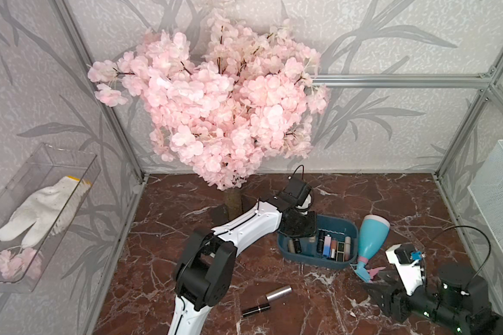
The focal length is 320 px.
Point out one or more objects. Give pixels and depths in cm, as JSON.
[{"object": "black silver mascara tube", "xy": [260, 308], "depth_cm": 87.5}, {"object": "silver mascara cap", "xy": [284, 291], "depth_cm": 91.0}, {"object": "pink flower sprig", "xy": [28, 263], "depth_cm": 57.1}, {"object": "white work glove", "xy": [47, 212], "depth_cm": 68.6}, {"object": "pink cherry blossom tree", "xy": [226, 103], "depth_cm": 68.0}]
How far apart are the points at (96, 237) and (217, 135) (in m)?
0.645
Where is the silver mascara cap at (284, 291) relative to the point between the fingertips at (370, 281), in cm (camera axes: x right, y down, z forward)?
-18.7, 8.3, 20.6
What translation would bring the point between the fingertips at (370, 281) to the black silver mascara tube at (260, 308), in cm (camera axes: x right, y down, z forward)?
-25.5, 12.1, 17.1
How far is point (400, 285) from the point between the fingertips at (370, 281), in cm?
10.4
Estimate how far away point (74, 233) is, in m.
0.896
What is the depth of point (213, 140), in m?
0.618
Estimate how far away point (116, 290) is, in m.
0.932
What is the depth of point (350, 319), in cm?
87.6
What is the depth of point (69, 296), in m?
0.868
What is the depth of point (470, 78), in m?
0.960
